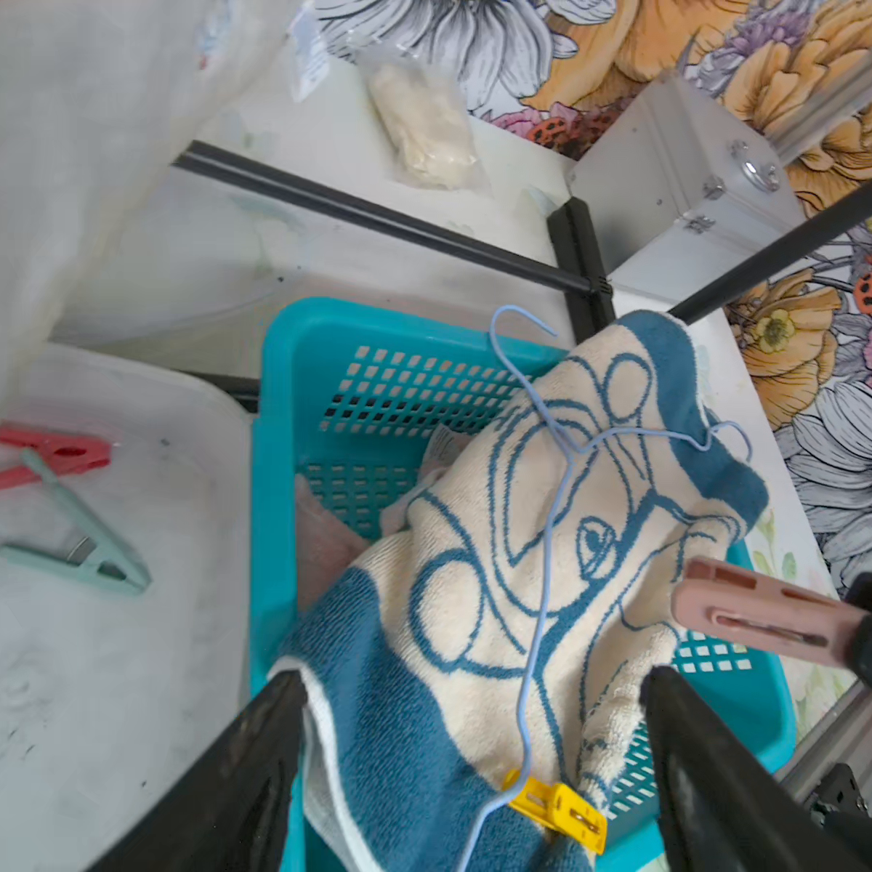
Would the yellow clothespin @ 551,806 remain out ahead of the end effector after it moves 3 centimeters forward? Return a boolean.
True
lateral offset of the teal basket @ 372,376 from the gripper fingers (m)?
0.062 meters to the left
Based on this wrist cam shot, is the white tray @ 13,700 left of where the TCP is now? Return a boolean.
True
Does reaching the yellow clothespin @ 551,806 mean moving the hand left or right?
Right
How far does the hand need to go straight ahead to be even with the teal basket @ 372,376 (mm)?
199 millimeters
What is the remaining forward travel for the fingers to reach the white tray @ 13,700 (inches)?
2.8 inches
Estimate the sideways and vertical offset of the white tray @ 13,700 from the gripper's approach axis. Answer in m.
0.197 meters to the left; 0.103 meters down
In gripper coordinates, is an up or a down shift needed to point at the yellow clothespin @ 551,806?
Down
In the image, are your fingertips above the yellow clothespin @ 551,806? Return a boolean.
True
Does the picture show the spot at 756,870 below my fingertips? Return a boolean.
True
